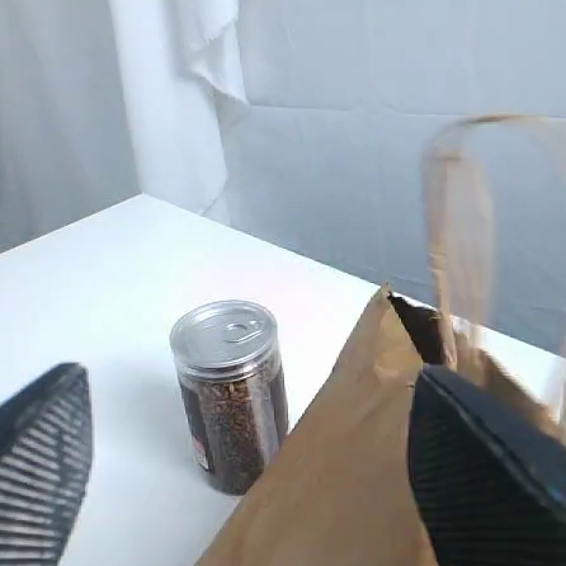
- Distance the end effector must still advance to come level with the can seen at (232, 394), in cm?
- 24.6cm ahead.
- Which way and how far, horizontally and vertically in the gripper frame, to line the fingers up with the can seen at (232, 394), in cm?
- Move the gripper 0.5cm left and 14.3cm down.
